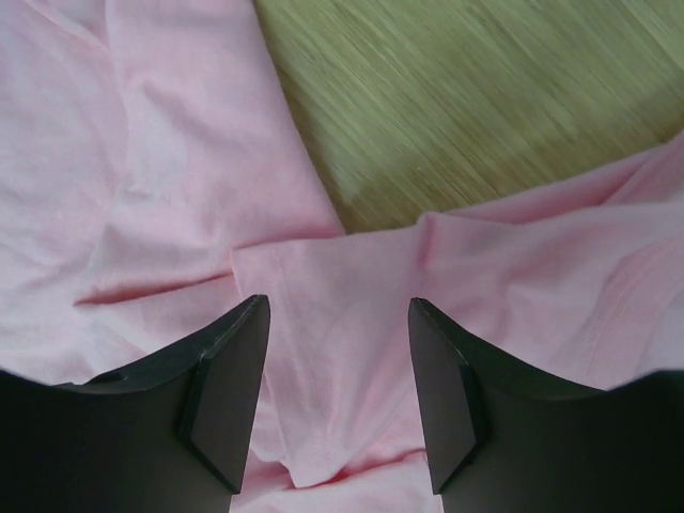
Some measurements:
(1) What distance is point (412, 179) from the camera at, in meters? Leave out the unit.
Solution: 0.185
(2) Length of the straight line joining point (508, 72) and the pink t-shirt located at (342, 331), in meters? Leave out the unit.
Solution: 0.130
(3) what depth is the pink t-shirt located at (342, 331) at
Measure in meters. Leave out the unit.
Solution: 0.192
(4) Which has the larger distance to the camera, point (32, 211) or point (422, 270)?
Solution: point (32, 211)
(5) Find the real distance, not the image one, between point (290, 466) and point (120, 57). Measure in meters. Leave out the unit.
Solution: 0.204
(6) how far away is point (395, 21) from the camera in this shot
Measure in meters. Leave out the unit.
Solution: 0.170
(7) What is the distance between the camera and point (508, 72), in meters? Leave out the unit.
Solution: 0.168
